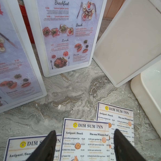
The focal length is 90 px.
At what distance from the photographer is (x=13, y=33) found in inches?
5.04

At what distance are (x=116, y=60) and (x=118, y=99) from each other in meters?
0.129

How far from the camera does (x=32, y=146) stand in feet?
0.720

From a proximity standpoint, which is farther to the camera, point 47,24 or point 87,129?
point 87,129

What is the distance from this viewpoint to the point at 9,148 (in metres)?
0.209

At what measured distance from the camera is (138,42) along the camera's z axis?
9.34 inches

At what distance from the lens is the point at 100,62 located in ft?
1.113

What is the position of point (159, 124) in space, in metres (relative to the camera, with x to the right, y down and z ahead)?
(0.258, 0.136, 0.280)

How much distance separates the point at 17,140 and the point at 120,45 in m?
0.359

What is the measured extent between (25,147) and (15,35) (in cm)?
22.6

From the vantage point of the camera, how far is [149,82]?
380 millimetres

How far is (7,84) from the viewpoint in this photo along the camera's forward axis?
0.179 metres

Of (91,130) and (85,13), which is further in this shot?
(91,130)

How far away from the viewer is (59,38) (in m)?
0.215

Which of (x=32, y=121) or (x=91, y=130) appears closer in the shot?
(x=32, y=121)

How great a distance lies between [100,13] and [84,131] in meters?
0.291

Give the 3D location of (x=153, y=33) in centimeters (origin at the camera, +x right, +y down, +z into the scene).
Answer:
(17.8, -10.7, 21.1)
